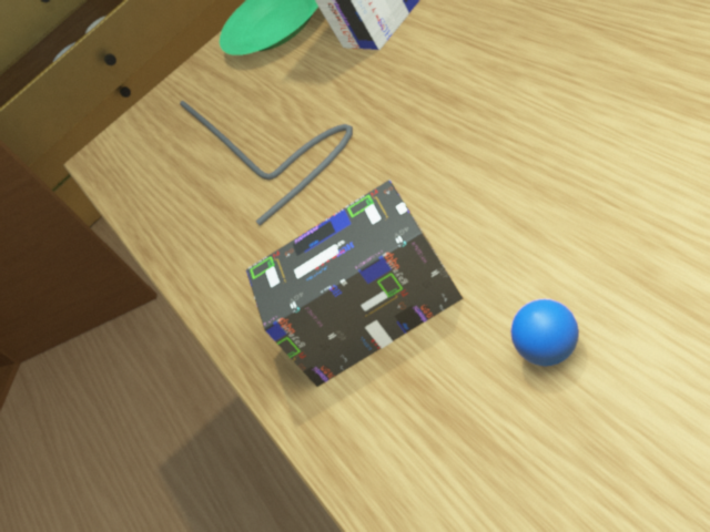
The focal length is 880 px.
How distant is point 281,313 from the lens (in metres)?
0.607

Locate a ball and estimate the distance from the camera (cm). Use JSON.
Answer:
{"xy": [545, 333], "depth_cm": 54.1}

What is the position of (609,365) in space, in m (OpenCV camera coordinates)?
(0.159, 0.062, 0.550)

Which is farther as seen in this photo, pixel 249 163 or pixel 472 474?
pixel 249 163

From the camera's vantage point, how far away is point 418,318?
0.641 meters

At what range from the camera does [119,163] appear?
1.031 m

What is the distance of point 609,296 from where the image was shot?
0.583 m

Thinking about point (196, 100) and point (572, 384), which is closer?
point (572, 384)

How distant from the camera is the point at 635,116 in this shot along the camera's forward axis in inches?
26.70

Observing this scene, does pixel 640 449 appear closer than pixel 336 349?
Yes

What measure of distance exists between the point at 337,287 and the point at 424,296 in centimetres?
6.8

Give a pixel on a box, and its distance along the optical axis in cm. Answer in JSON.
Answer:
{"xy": [351, 285], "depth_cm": 60.3}

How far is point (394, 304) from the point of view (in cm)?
62.5

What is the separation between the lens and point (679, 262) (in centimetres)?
57.4

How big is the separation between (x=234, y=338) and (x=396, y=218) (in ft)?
0.660

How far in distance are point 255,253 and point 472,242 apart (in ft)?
0.711

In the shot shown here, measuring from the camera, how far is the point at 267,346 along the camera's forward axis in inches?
27.92

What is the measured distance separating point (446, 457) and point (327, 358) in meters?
0.122

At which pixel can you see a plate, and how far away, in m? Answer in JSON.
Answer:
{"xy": [264, 24], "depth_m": 1.073}

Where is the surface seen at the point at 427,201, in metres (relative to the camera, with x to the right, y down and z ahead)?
(0.060, -0.054, 0.730)
